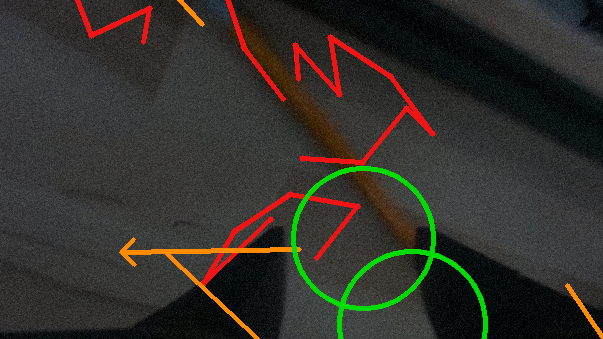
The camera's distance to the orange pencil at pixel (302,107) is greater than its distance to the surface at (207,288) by 7.6 cm.
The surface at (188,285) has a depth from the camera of 16.2 cm.
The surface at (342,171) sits 15.6 cm from the camera.
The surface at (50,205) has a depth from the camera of 14.7 cm.
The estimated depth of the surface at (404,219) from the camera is 16.5 cm.
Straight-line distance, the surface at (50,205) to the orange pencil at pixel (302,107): 9.9 cm.
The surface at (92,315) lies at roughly 16.1 cm from the camera.
